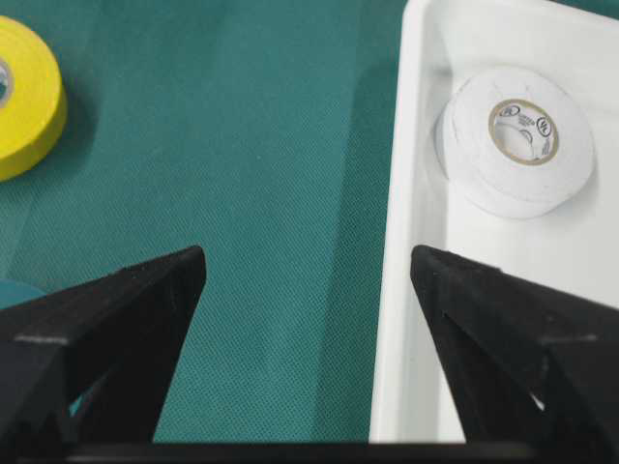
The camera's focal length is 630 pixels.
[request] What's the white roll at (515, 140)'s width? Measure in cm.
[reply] approx. 7.3 centimetres
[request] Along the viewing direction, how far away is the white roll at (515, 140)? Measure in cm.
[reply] approx. 32.6 centimetres
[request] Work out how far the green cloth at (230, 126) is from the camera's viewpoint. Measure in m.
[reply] approx. 0.295 metres
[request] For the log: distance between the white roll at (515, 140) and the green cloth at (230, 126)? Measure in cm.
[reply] approx. 14.7 centimetres
